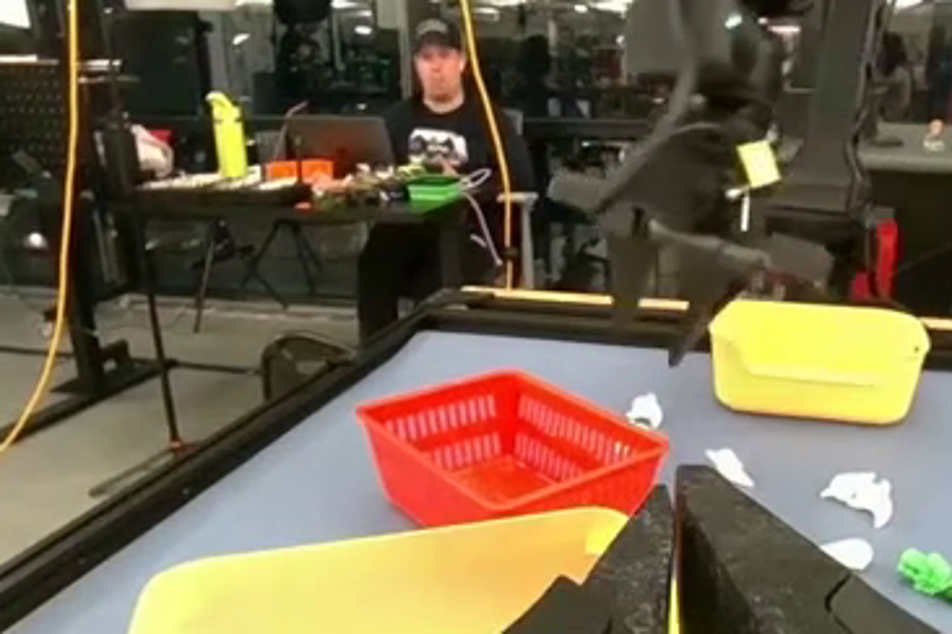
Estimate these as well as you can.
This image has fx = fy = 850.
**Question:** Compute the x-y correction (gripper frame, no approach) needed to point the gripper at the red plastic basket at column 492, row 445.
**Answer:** Left: 6.2 centimeters, down: 17.9 centimeters.

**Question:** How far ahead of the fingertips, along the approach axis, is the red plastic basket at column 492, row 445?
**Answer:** 39.2 centimeters.

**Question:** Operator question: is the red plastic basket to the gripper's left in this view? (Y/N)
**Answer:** Y.

